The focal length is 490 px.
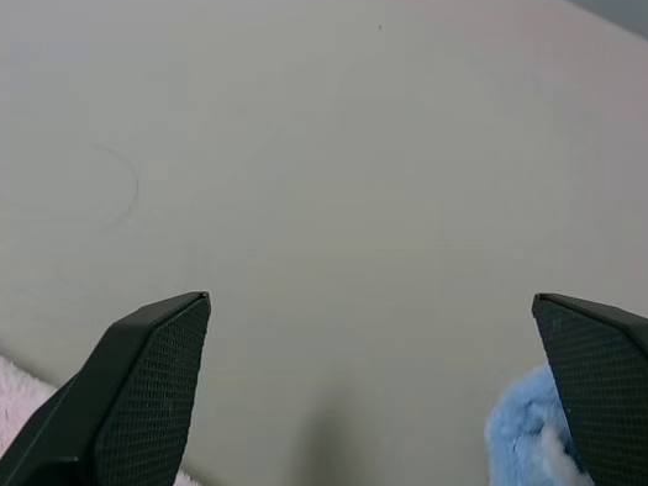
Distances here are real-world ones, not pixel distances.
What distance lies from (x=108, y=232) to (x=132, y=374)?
11.5 centimetres

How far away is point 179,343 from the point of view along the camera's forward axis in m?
0.085

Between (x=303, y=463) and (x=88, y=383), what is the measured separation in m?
0.083

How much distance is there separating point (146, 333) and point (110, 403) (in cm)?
1.4

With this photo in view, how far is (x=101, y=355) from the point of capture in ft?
0.222

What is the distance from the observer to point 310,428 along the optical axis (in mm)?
136

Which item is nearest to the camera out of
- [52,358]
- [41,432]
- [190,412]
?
[41,432]

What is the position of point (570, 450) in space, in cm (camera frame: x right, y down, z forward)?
(5.3, 4.4, 10.3)

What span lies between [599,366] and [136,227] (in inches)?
5.75

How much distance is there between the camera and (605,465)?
0.076m

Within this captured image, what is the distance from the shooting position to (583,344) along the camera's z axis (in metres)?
0.084

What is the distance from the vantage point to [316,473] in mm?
130

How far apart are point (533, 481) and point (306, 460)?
57 mm

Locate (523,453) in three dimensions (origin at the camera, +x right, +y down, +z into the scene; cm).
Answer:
(4.6, 4.8, 10.9)

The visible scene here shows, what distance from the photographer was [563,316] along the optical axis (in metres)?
0.091

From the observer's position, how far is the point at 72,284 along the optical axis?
0.503 feet

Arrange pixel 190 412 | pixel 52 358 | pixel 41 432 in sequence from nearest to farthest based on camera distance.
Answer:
1. pixel 41 432
2. pixel 190 412
3. pixel 52 358

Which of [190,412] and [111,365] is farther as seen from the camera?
[190,412]

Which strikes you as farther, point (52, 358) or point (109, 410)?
point (52, 358)

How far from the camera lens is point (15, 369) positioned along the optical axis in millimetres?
131

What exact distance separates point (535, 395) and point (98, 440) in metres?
0.095

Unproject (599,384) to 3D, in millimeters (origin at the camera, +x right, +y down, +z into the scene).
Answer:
(45, 23, 78)
